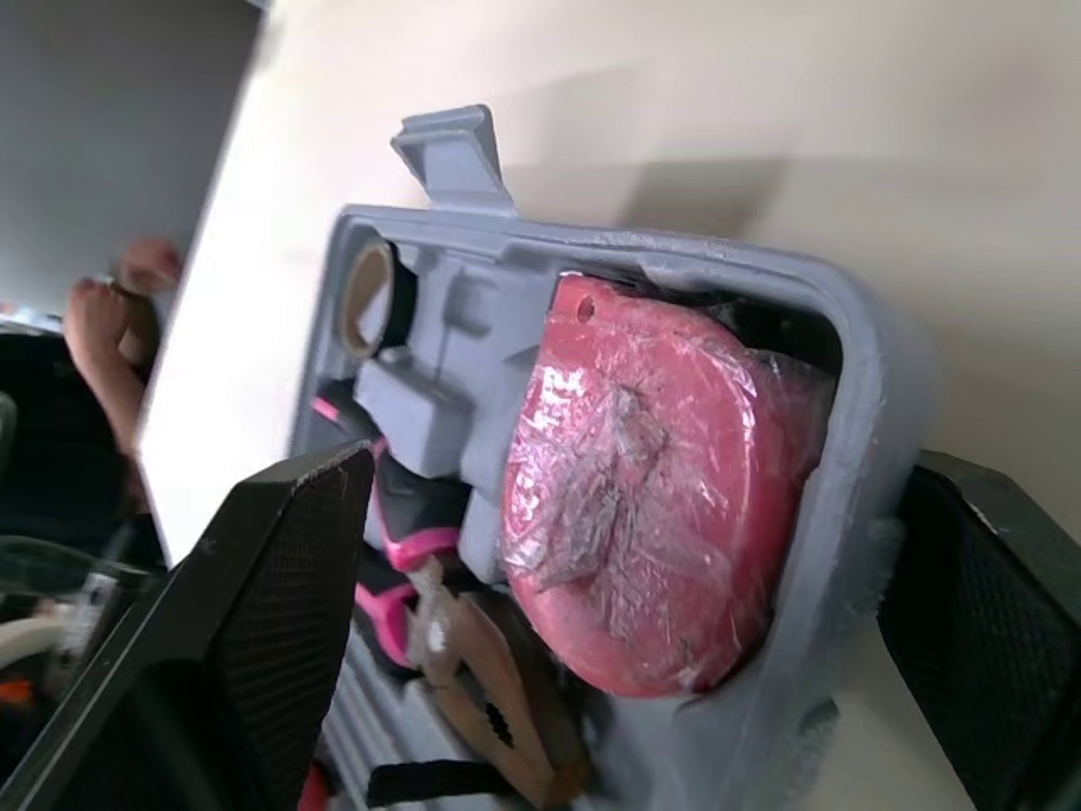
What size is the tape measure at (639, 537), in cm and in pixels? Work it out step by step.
Actual size: about 5.5 cm
Opposite edges: (596, 686), (705, 309)
Apparent size = sqrt((705 - 596)^2 + (686 - 309)^2) = 392 px
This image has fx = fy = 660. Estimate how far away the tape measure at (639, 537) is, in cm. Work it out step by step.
Depth = focal length * actual size / apparent size = 660 * 5.5 / 392 = 9.3 cm
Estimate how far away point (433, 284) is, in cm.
18.9
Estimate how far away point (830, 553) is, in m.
0.069
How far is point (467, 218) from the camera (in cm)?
14.6
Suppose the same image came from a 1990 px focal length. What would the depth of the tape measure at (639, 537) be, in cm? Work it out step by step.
Depth = focal length * actual size / apparent size = 1990 * 5.5 / 392 = 27.9 cm
